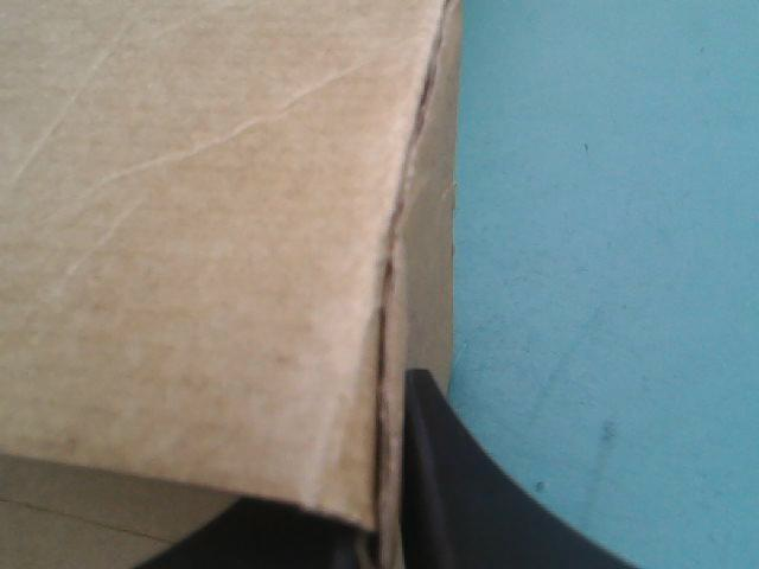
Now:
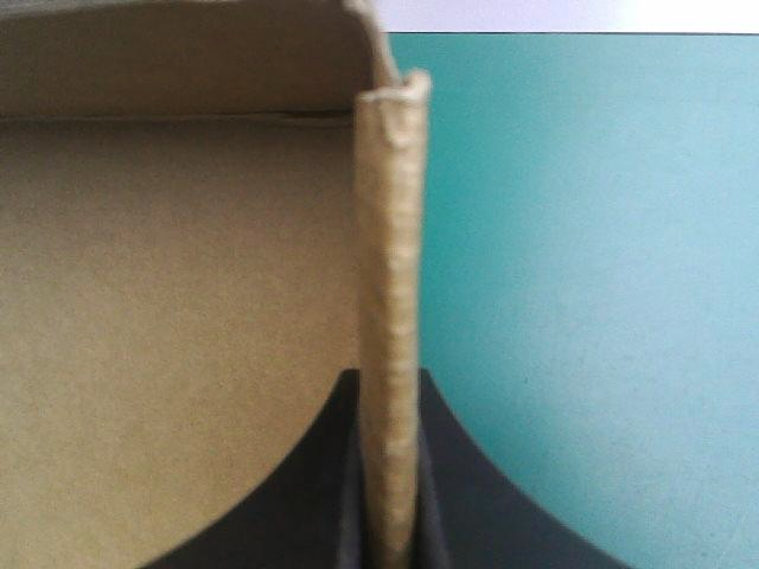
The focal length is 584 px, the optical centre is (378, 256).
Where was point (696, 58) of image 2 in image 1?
out of view
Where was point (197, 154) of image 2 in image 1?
out of view
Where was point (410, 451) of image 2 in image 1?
moved
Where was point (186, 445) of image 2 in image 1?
out of view
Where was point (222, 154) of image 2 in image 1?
out of view
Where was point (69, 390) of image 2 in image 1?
out of view
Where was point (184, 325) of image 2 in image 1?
out of view
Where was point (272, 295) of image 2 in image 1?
out of view
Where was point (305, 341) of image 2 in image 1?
out of view
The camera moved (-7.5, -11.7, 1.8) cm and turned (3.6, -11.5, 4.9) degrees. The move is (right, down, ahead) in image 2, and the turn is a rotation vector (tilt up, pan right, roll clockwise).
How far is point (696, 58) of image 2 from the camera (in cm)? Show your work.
In image 1: out of view, so can't triangulate
Estimated depth: about 38.4 cm
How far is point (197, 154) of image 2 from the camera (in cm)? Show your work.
In image 1: out of view, so can't triangulate
Estimated depth: about 17.0 cm
